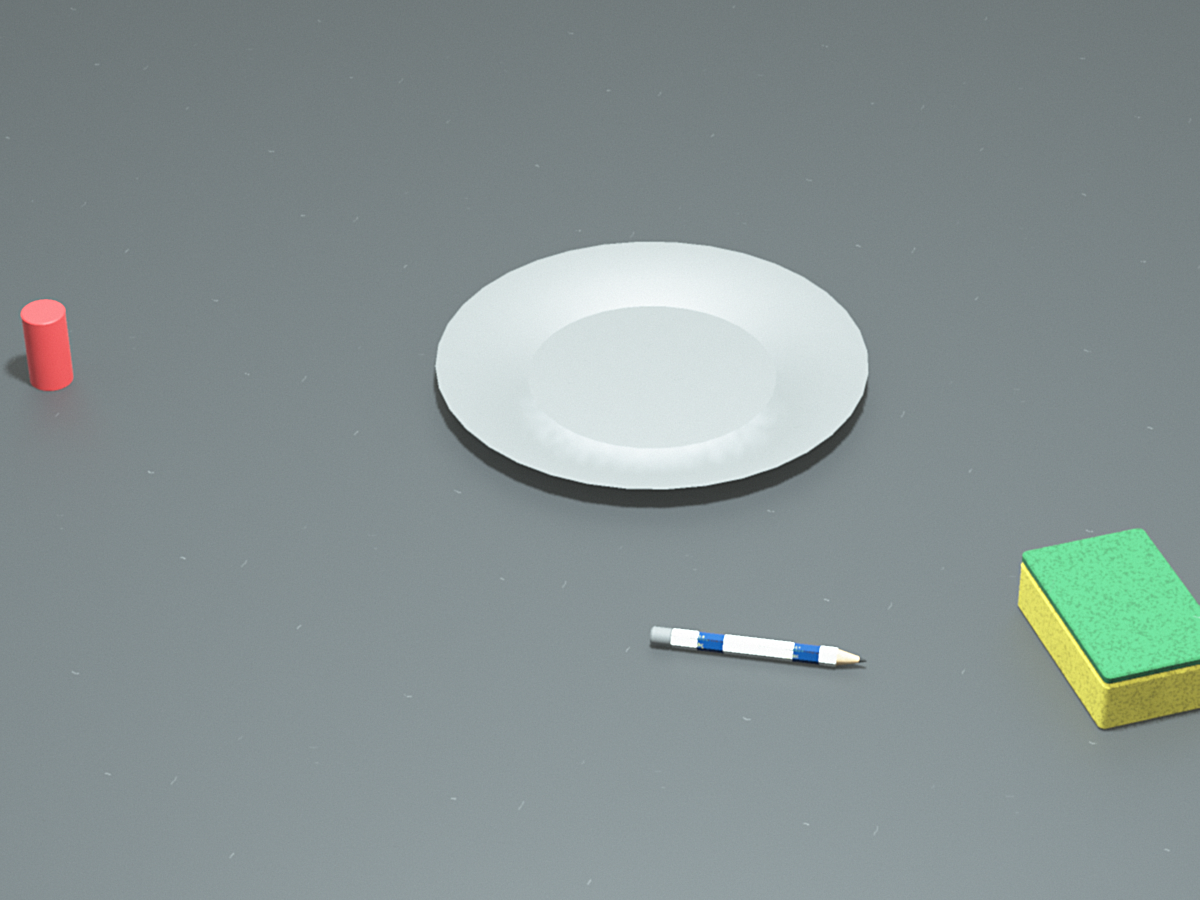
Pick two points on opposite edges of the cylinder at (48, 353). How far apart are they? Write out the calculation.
Actual size ~ 5.6 cm
Opposite edges: (41, 300), (53, 390)
Apparent size = sqrt((53 - 41)**2 + (390 - 300)**2) = 91 px
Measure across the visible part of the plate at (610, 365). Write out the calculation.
Actual size ~ 26.3 cm
Opposite edges: (436, 365), (867, 365)
Apparent size = 867 - 436 = 431 px
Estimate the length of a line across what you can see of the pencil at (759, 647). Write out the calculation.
Actual size ~ 11.9 cm
Opposite edges: (650, 635), (865, 660)
Apparent size = sqrt((865 - 650)**2 + (660 - 635)**2) = 216 px
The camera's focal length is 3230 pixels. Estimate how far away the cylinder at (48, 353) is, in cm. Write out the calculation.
Depth = focal length * actual size / apparent size = 3230 * 5.6 / 91 = 198.8 cm
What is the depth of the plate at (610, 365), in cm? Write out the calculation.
Depth = focal length * actual size / apparent size = 3230 * 26.3 / 431 = 197.1 cm
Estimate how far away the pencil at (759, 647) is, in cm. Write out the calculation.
Depth = focal length * actual size / apparent size = 3230 * 11.9 / 216 = 177.9 cm
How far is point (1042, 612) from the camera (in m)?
1.769
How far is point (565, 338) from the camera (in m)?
2.015
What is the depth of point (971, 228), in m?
2.122
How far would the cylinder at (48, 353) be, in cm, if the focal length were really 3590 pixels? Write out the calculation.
Depth = focal length * actual size / apparent size = 3590 * 5.6 / 91 = 220.9 cm
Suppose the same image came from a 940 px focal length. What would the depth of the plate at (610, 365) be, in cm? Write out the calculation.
Depth = focal length * actual size / apparent size = 940 * 26.3 / 431 = 57.4 cm
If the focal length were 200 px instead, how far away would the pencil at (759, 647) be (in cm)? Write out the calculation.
Depth = focal length * actual size / apparent size = 200 * 11.9 / 216 = 11.0 cm
